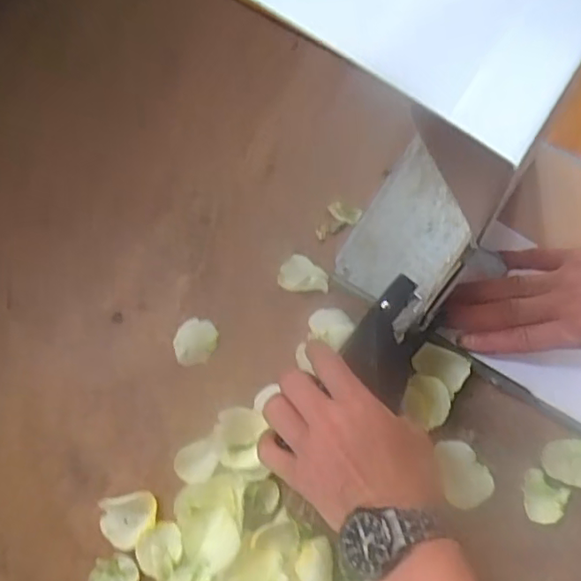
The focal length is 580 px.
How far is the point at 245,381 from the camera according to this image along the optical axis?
48.0 cm

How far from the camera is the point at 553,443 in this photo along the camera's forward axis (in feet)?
1.52

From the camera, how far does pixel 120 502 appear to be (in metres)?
0.43

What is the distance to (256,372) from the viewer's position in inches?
18.99

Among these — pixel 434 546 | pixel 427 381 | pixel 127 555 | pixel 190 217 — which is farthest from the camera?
pixel 190 217

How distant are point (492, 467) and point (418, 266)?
0.17 meters

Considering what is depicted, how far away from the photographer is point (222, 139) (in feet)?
1.81

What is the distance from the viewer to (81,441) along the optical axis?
0.47m

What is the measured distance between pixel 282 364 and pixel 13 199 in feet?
0.96

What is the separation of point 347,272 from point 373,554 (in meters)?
0.22

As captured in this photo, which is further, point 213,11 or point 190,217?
point 190,217

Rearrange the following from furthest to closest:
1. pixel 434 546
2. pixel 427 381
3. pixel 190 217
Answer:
pixel 190 217
pixel 427 381
pixel 434 546

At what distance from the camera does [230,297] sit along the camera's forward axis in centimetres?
50.0

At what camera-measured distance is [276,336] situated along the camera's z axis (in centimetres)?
49.2

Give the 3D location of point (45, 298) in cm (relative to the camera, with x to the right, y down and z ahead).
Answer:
(-21.1, 0.7, 49.9)

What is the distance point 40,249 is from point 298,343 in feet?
0.80

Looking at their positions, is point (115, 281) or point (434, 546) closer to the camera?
point (434, 546)

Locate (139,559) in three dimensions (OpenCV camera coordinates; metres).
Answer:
(-0.111, 0.198, 0.425)

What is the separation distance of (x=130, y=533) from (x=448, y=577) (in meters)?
0.24

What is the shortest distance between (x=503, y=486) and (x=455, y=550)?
144 millimetres

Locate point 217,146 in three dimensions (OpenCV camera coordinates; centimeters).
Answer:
(-7.0, -13.8, 55.2)

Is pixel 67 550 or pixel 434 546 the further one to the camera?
pixel 67 550

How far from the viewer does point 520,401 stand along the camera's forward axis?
469mm
